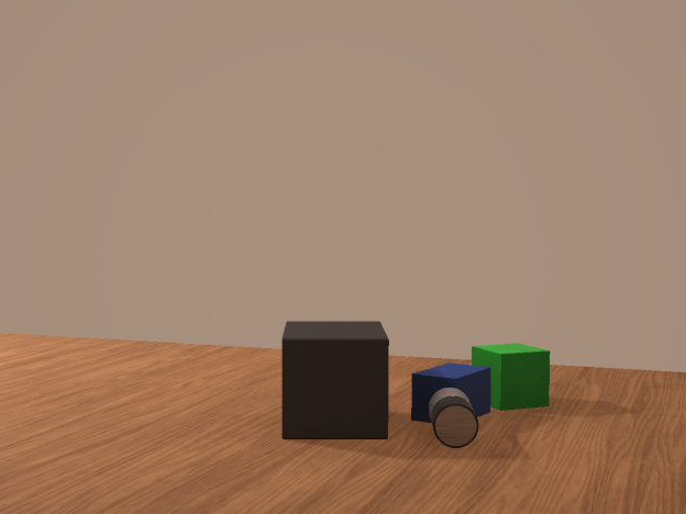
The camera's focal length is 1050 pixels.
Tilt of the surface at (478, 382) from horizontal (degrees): 90
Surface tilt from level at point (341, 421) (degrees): 90
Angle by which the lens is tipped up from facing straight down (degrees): 86
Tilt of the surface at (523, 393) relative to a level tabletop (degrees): 90
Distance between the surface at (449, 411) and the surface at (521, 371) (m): 0.126
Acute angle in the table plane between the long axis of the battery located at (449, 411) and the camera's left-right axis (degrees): 88
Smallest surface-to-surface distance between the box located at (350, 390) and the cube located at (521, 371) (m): 0.075
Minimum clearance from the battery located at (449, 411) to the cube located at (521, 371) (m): 0.062
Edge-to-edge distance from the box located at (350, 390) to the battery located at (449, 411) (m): 0.025
